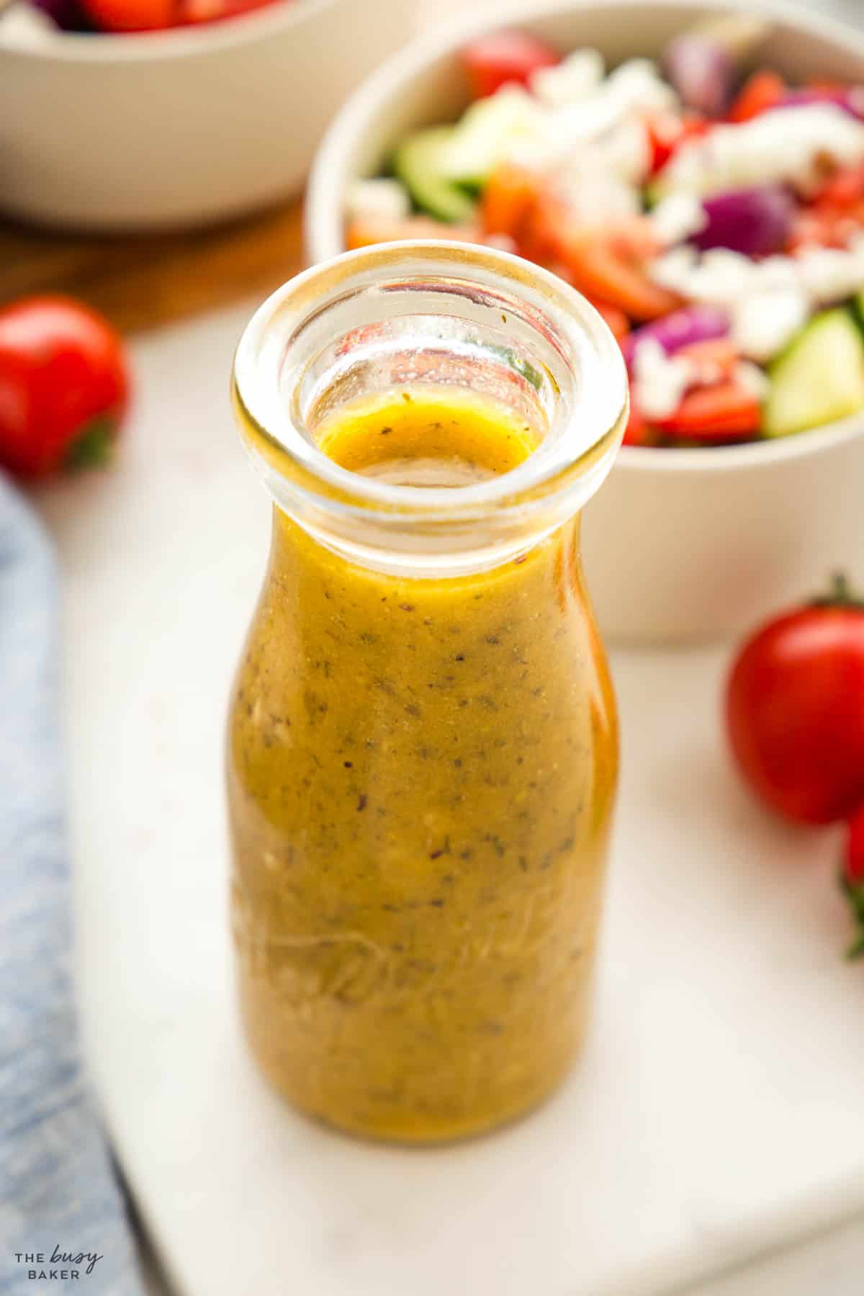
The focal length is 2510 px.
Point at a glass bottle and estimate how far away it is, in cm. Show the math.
Pixel: (423, 703)
Edge pixels: (410, 1137), (435, 243)
Apparent span = √((435 − 410)² + (1137 − 243)²) = 894 px
Real span ≈ 15.4 cm
Depth = focal length × real span ÷ apparent span = 2510 × 15.4 ÷ 894 = 43.2 cm
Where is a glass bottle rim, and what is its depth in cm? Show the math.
Pixel: (399, 500)
Edge pixels: (232, 384), (625, 388)
Apparent span = √((625 − 232)² + (388 − 384)²) = 393 px
Real span ≈ 6.3 cm
Depth = focal length × real span ÷ apparent span = 2510 × 6.3 ÷ 393 = 40.2 cm
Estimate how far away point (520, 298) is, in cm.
41.5
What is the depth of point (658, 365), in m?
0.57
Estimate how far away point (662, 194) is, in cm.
61.9
